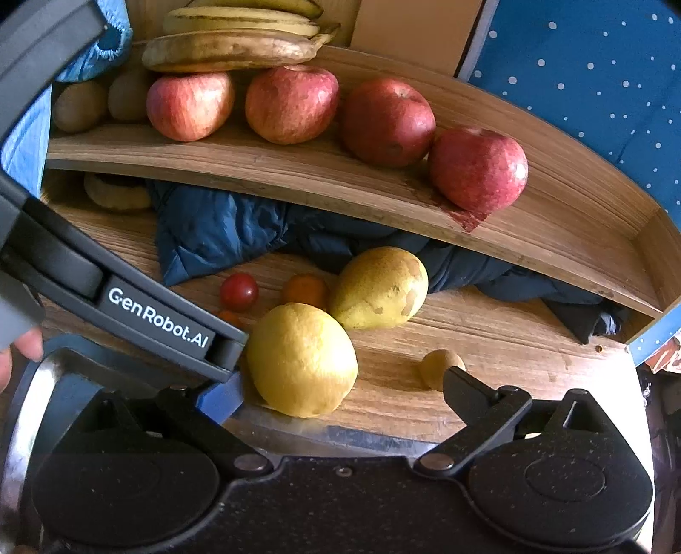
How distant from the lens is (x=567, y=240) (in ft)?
0.721

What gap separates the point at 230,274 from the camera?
196 millimetres

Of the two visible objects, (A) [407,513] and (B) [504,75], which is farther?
(B) [504,75]

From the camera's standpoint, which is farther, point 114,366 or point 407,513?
point 114,366

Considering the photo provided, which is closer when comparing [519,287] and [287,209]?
[287,209]

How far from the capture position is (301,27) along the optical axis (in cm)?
16.8

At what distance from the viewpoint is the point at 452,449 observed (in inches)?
2.38

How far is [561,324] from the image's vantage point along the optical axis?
25.4cm

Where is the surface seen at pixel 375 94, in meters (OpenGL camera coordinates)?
(0.019, 0.127, -0.176)

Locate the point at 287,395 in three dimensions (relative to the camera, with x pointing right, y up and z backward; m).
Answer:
(-0.027, -0.048, -0.142)

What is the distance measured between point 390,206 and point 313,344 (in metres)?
0.100

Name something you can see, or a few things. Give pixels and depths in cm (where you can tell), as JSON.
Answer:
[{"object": "lemon", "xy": [301, 359], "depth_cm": 14.0}, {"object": "metal tray", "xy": [26, 409]}, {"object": "pear", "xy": [379, 288], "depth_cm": 17.7}, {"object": "worktop", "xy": [490, 337], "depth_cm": 22.9}]

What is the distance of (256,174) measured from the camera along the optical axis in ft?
0.605

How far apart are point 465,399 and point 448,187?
0.450 feet

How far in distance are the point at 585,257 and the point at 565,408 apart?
0.212 m

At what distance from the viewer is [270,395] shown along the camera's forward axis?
0.488ft

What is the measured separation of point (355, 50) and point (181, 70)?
13.0 cm

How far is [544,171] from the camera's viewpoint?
9.37 inches
